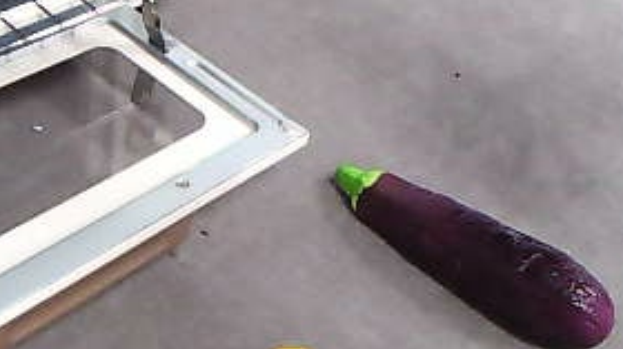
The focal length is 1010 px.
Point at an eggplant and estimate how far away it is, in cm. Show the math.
Pixel: (519, 281)
Opposite edges: (347, 198), (610, 329)
Span in the image = sqrt((610 - 347)^2 + (329 - 198)^2) = 294 px
Physical span ≈ 15.4 cm
Distance from the camera = focal length * physical span / span in the image = 1010 * 15.4 / 294 = 52.9 cm
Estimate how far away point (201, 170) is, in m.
0.507
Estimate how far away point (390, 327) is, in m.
0.522
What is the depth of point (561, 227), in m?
0.601
